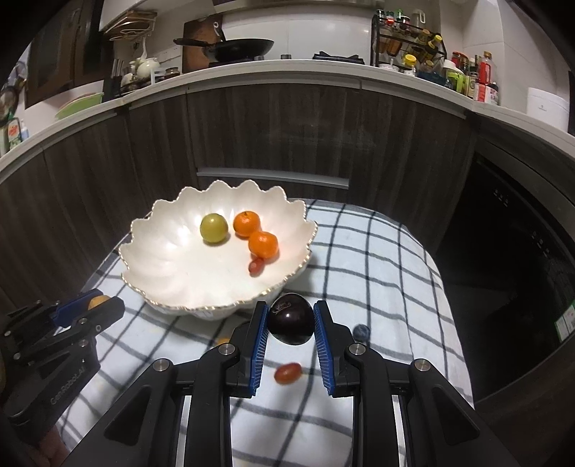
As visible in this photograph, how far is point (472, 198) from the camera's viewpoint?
19.77 inches

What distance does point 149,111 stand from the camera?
2.109ft

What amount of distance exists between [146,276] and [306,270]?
9.19 inches

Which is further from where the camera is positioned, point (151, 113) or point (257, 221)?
point (151, 113)

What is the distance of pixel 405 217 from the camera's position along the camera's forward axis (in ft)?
2.404

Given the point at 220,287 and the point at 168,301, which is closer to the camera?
the point at 168,301

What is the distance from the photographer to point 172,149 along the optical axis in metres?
0.748

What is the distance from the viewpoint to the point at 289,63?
47.3 centimetres

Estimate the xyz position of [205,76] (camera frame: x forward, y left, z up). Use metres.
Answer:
(0.525, 0.278, 0.561)

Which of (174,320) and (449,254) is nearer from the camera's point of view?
(174,320)

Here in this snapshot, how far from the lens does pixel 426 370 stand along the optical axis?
5.6 centimetres

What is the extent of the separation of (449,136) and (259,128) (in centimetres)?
62.3

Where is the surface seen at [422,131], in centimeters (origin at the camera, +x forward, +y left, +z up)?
(52.7, -40.6, 35.8)

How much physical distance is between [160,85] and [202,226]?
2.278ft

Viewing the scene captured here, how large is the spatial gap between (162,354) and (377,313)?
27.1 centimetres

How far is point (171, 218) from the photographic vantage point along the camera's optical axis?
1.163 ft

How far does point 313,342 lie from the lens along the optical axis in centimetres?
23.5

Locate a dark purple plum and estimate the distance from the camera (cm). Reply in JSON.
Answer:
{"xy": [290, 319], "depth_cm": 10.5}
